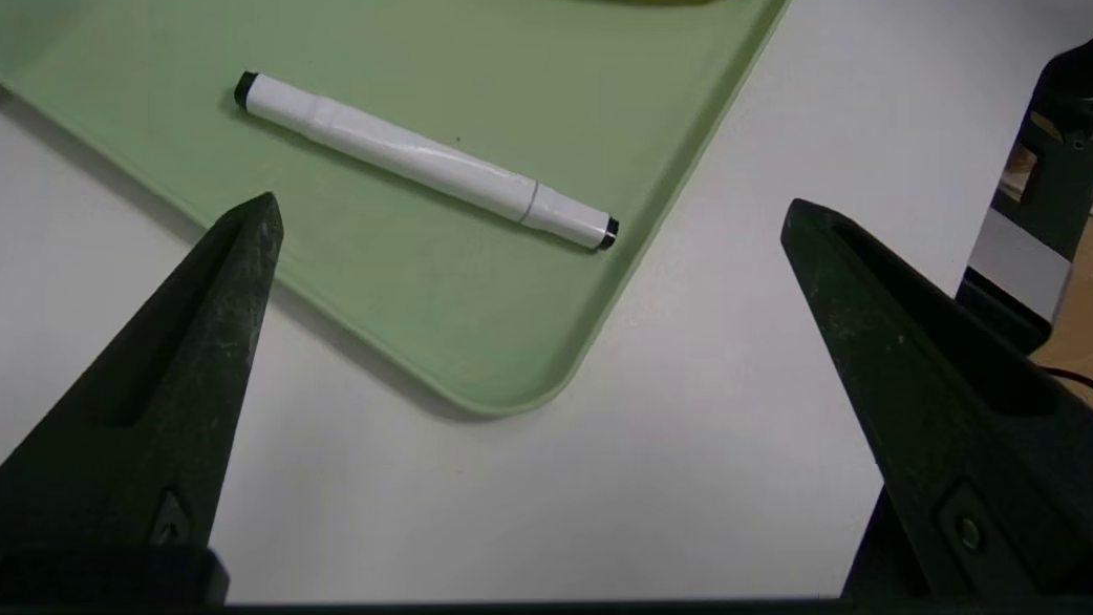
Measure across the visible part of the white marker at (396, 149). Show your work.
Physical span: about 15.3 cm
Edge pixels: (237, 86), (615, 237)
Span in the image = sqrt((615 - 237)^2 + (237 - 86)^2) = 407 px
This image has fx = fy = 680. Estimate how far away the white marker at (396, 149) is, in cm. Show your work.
Distance = focal length * physical span / span in the image = 680 * 15.3 / 407 = 25.6 cm
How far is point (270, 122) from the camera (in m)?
0.26
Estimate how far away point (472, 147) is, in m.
0.27
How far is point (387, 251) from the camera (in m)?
0.26
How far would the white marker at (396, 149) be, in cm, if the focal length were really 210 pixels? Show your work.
Distance = focal length * physical span / span in the image = 210 * 15.3 / 407 = 7.9 cm
